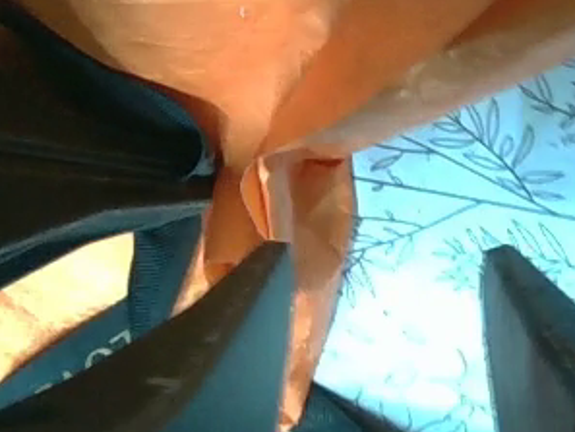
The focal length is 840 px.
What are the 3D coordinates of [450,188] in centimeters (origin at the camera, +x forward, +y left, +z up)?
(17.0, -3.4, 0.6)

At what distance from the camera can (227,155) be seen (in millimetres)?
186

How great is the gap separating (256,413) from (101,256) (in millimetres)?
120

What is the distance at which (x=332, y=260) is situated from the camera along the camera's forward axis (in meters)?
0.189

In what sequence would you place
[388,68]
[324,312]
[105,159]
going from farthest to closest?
[324,312] → [105,159] → [388,68]

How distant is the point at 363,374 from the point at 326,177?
0.062 metres

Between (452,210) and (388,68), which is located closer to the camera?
(388,68)

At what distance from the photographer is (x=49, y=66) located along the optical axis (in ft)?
0.537

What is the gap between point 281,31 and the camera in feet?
0.492

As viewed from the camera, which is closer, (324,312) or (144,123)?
(144,123)

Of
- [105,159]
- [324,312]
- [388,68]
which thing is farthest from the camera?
[324,312]

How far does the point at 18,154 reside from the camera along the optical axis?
0.149 meters

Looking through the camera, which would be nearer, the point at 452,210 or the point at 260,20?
the point at 260,20

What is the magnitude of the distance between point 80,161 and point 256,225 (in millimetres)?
38

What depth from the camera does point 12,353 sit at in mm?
242

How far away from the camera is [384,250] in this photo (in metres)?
0.188

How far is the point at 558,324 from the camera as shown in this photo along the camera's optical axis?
0.101m

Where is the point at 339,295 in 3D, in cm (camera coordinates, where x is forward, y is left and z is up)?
(20.1, -1.3, -1.9)

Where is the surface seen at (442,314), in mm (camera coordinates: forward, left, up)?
(189, -35, -22)

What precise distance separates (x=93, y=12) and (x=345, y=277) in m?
0.087

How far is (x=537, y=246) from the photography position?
0.165 meters

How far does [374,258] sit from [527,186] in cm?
4.4
